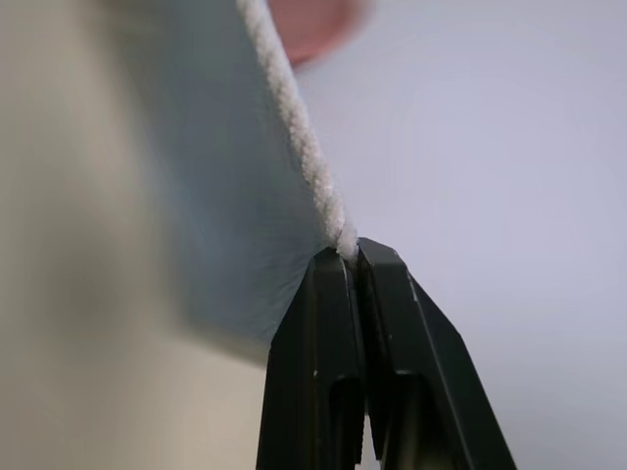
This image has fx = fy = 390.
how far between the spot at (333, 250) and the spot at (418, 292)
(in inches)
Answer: 0.8 inches
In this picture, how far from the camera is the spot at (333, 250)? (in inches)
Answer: 3.3 inches
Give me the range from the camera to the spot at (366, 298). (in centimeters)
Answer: 7.2 centimeters
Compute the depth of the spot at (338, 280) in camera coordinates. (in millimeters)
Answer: 70 millimeters
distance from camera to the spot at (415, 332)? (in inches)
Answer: 2.5 inches
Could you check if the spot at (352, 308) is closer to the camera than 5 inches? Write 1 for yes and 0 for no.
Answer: 1
